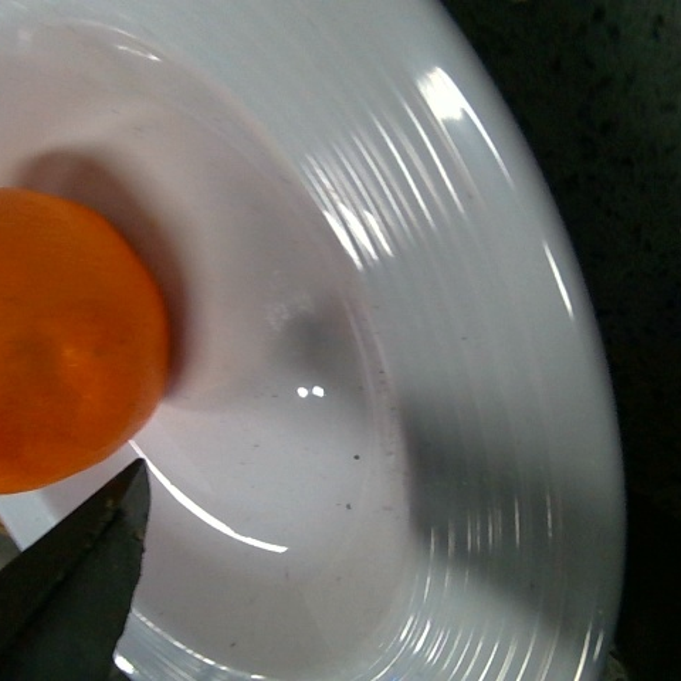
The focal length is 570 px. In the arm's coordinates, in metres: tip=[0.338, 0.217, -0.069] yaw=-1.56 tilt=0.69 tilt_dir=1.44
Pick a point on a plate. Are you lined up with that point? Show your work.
Plate: at (379, 443)
Spot straight below the gripper: (387, 439)
Gap right in the image ~ -0.003 m
Gap up in the image ~ -0.003 m
Image right, in the arm's axes = (cos(yaw), sin(yaw)) = (cos(-1.56), sin(-1.56)) = (0.011, -1.000)
Image up, in the arm's axes = (-sin(yaw), cos(yaw)) = (1.000, 0.011)
Move = gap right * image right + gap up * image up = -0.003 * (0.011, -1.000) + (-0.003) * (1.000, 0.011) = (-0.003, 0.003) m
Target = tip + move = (0.338, 0.217) + (-0.003, 0.003) = (0.335, 0.220) m
Length of the move = sqrt((-0.003)**2 + 0.003**2) = 0.004 m
Lined up (within 0.02 m)? 0.004 < 0.02, so yes
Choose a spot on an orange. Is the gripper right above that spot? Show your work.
Orange: at (10, 318)
Spot straight below the gripper: (387, 439)
Gap right in the image ~ -0.062 m
Gap up in the image ~ 0.021 m
Image right, in the arm's axes = (cos(yaw), sin(yaw)) = (cos(-1.56), sin(-1.56)) = (0.011, -1.000)
Image up, in the arm's axes = (-sin(yaw), cos(yaw)) = (1.000, 0.011)
Move = gap right * image right + gap up * image up = -0.062 * (0.011, -1.000) + 0.021 * (1.000, 0.011) = (0.020, 0.062) m
Target = tip + move = (0.338, 0.217) + (0.020, 0.062) = (0.358, 0.279) m
Length of the move = sqrt(0.020**2 + 0.062**2) = 0.065 m
Lined up (within 0.02 m)? 0.065 >= 0.02, so no
